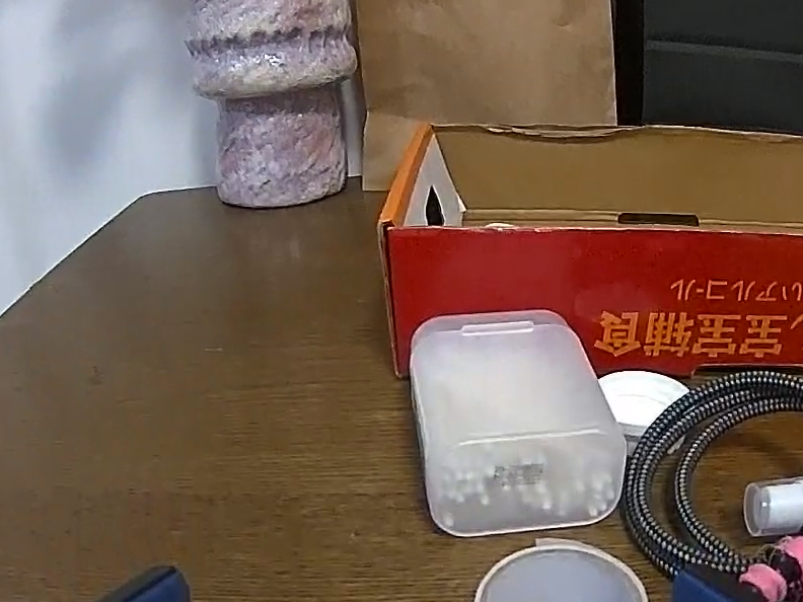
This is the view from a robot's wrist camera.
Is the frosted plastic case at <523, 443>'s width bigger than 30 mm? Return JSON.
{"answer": true}
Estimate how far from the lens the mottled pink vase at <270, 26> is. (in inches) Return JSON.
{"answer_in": 19.8}
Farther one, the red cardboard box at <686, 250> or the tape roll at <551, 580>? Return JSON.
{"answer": "red cardboard box"}
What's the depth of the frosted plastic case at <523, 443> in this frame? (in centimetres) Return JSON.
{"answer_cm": 23.7}
